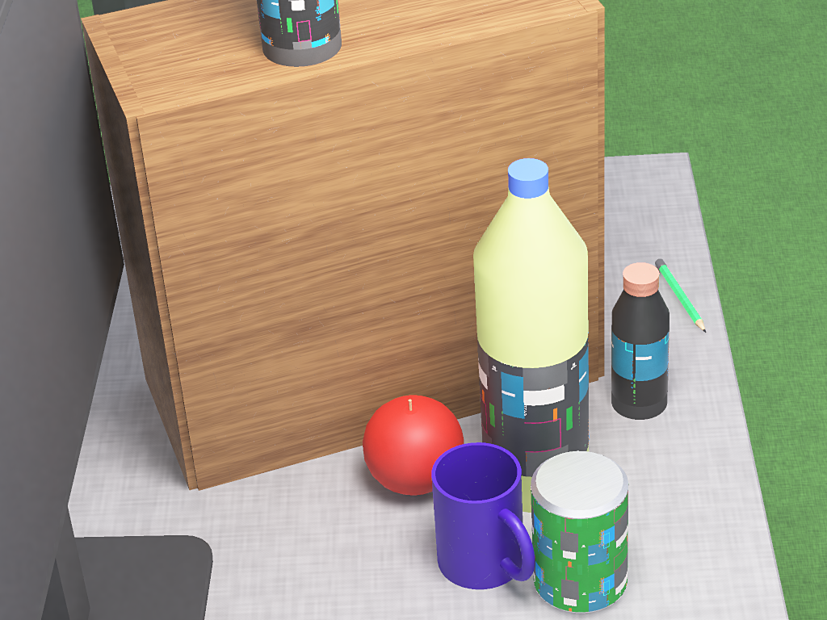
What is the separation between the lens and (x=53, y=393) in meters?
1.476

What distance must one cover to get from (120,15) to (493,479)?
0.473m

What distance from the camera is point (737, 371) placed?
9.710 ft

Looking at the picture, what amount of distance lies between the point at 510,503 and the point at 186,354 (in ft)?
0.944

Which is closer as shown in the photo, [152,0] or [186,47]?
[186,47]

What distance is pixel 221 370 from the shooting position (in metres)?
1.671

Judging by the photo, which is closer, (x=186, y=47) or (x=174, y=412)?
(x=186, y=47)

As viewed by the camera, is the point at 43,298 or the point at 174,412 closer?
the point at 43,298

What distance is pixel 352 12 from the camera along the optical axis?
1.613 metres

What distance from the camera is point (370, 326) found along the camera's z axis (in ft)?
5.568

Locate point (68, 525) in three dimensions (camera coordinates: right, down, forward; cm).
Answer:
(-26.1, 16.3, 155.4)

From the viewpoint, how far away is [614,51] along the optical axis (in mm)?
3675

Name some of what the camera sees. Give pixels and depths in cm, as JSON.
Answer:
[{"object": "mug", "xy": [480, 528], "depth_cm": 158.7}]

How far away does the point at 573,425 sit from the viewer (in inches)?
64.94

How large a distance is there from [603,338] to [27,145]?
59.3 cm

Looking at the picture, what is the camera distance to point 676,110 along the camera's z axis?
3.511 m

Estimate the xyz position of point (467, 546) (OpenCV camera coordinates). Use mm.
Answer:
(42, 184, 1601)

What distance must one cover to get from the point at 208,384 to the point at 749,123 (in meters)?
1.972
